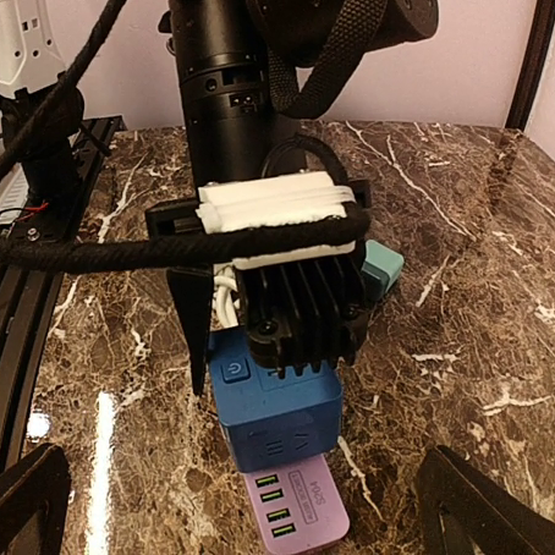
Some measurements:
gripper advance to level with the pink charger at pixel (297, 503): 66 mm
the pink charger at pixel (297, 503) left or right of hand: right
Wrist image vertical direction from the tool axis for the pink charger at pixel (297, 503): down
